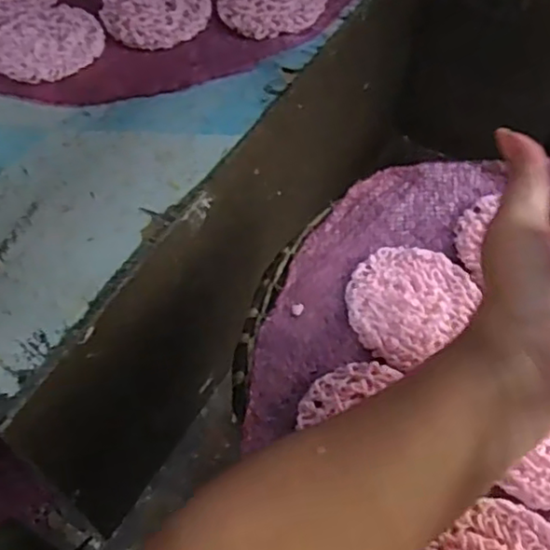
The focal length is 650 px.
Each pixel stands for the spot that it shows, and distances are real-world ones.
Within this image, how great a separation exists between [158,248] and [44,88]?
0.163m

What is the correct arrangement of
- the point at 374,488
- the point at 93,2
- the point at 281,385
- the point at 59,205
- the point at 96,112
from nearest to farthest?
the point at 374,488 < the point at 281,385 < the point at 59,205 < the point at 96,112 < the point at 93,2

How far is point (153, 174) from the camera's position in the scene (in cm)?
39.7

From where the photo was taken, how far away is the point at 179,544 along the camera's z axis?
21.0cm

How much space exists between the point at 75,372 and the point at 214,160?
15.0cm

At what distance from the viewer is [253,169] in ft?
1.447

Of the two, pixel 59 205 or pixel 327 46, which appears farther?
pixel 327 46

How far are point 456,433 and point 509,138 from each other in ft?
0.472

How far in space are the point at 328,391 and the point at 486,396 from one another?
0.098 meters

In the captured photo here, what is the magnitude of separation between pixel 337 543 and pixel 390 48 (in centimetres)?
47.9

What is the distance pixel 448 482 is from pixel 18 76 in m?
0.378

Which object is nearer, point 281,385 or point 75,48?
point 281,385

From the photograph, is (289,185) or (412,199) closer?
(412,199)

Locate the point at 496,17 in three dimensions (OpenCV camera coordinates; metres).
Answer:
(0.214, -0.250, 0.632)

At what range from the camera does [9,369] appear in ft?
1.059

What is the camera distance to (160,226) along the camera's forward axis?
0.374 meters

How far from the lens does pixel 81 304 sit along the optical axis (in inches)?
13.54

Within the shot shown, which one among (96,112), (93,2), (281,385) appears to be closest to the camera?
(281,385)

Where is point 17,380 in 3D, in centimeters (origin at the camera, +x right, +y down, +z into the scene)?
(-12.7, 5.2, 31.9)

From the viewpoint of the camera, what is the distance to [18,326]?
33.8 centimetres

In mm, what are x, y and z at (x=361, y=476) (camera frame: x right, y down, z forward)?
(31, 73, 235)

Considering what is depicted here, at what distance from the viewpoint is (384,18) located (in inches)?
21.10

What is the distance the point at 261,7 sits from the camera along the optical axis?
1.576ft
